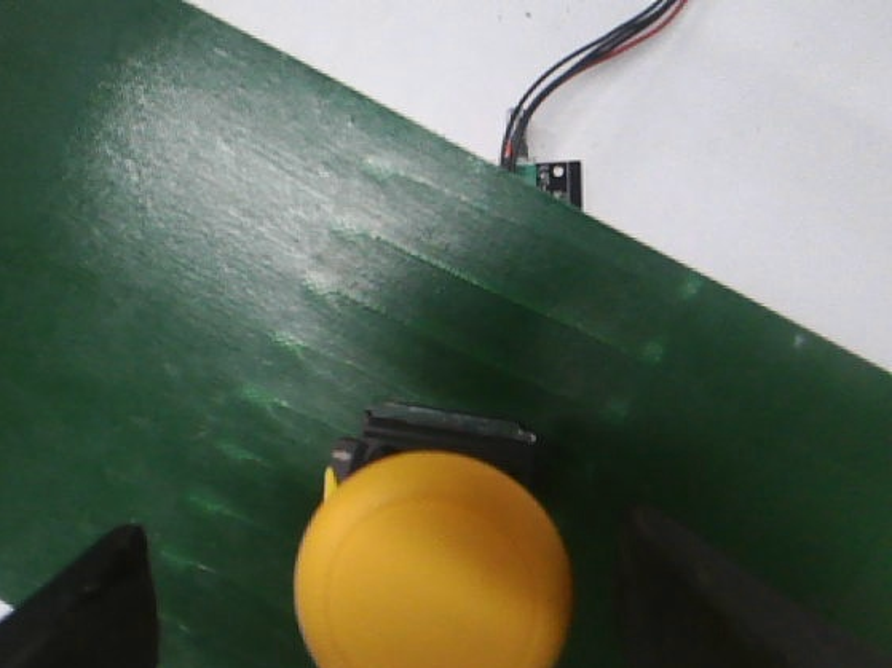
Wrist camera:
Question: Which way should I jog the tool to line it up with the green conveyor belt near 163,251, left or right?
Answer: Left

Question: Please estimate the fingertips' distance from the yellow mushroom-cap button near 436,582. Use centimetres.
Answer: 1.2 centimetres

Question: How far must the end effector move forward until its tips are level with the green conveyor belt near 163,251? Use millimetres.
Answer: 83 millimetres

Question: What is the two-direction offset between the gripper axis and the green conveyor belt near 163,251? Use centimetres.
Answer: Left by 5.3 centimetres / up by 3.1 centimetres

